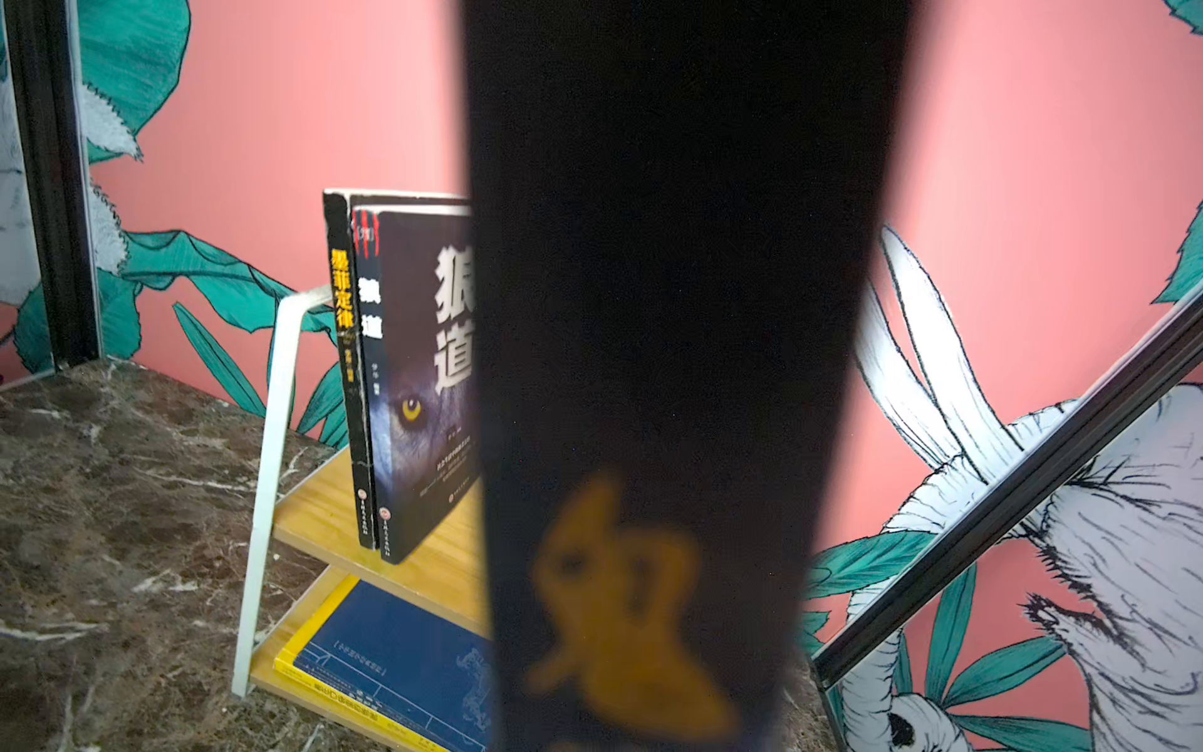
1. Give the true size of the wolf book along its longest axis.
roughly 21.1 cm
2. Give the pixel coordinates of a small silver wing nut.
This photo doesn't show any small silver wing nut.
